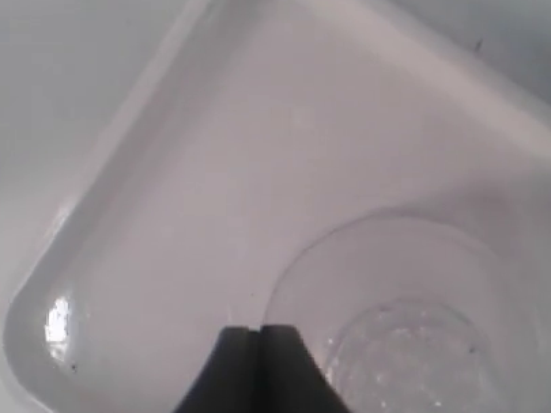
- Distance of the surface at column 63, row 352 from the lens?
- About 0.24 m.
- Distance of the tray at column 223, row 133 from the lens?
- About 0.24 m.
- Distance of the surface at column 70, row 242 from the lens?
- About 0.24 m.
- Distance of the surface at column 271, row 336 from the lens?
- About 0.11 m.
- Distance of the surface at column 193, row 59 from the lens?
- About 0.24 m.
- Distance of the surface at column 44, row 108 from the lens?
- About 0.25 m.
